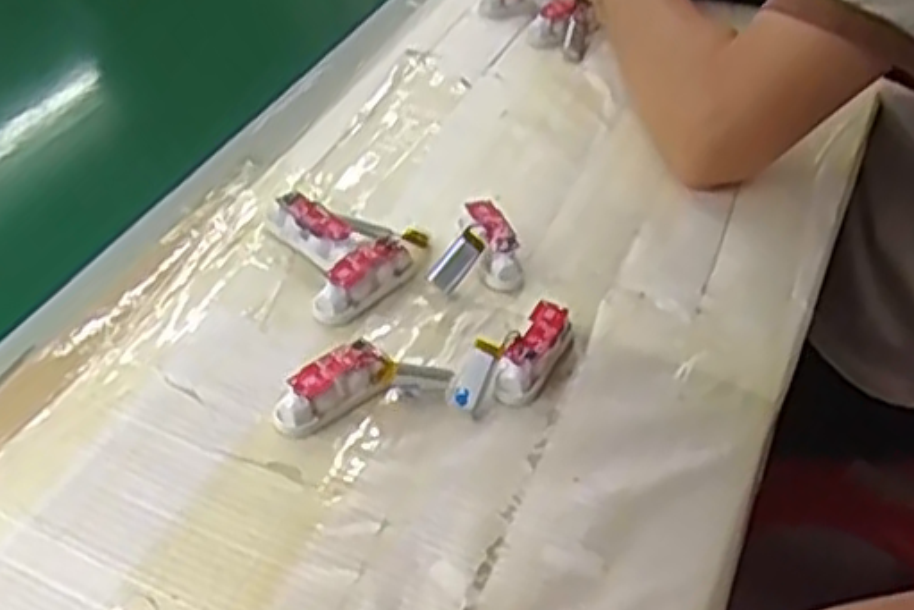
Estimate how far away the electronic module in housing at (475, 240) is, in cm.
56.7
